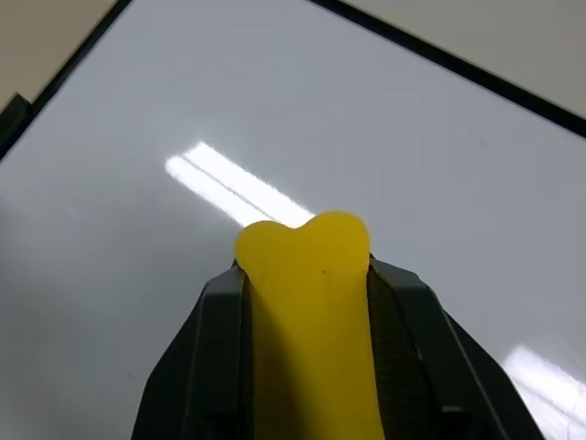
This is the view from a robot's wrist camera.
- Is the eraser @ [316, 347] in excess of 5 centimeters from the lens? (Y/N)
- Y.
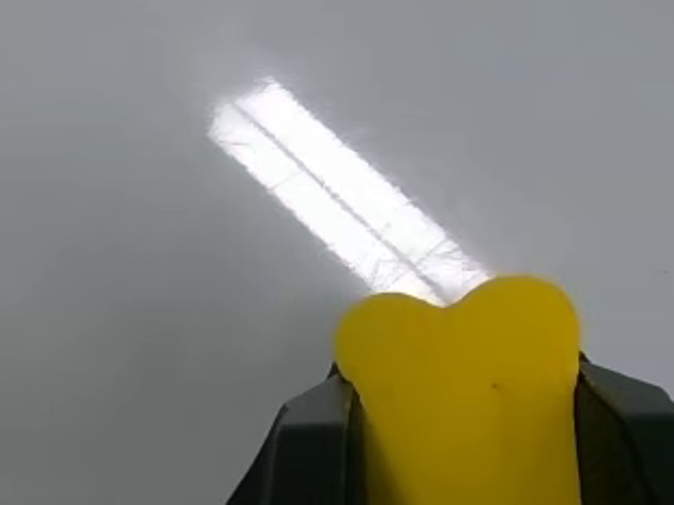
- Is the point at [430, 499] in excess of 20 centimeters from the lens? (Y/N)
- N.
